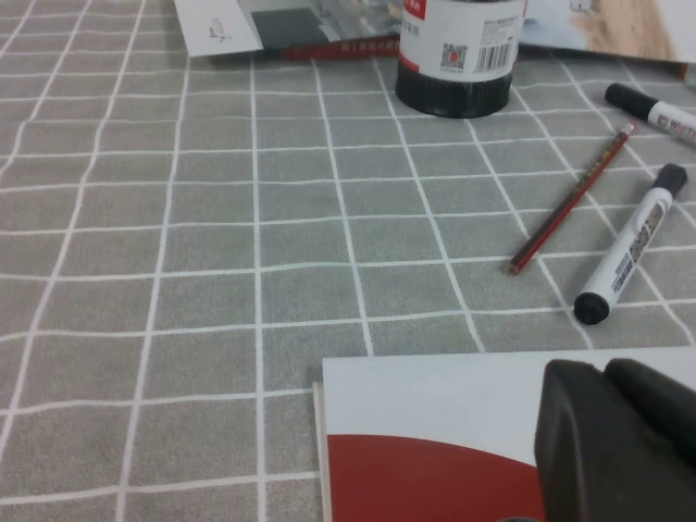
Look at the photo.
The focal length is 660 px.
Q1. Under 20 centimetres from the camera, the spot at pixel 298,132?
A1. No.

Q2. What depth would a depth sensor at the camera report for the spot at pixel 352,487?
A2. About 23.9 centimetres.

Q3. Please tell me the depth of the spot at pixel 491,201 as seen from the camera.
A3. About 38.9 centimetres.

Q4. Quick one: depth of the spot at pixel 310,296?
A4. About 32.2 centimetres.

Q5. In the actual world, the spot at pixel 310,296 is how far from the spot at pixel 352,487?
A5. About 10.8 centimetres.

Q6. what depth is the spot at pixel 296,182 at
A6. About 39.9 centimetres.

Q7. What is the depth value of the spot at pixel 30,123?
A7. About 44.7 centimetres.

